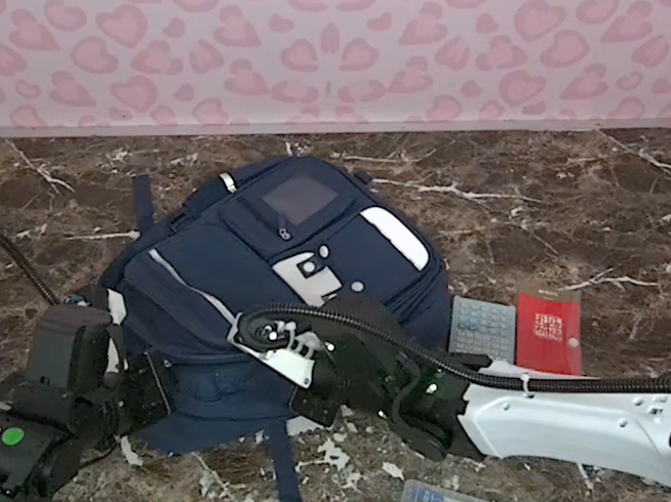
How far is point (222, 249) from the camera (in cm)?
101.0
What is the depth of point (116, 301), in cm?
77.8
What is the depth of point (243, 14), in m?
1.114
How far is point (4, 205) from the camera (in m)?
1.143
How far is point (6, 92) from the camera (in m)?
1.215
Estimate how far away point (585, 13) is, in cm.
111.5
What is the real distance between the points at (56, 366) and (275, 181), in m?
0.529
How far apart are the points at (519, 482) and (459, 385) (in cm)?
33.3
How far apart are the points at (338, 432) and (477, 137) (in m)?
0.547
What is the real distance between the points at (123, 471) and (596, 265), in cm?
67.8
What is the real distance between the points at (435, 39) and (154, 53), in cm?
42.1
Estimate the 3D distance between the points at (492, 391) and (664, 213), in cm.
66.9
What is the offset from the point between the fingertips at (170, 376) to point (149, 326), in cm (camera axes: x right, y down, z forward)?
-3.4, -4.4, 5.8
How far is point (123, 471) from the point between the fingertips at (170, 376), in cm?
15.6
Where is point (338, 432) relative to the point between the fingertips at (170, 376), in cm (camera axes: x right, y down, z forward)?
18.5, 9.0, 9.4
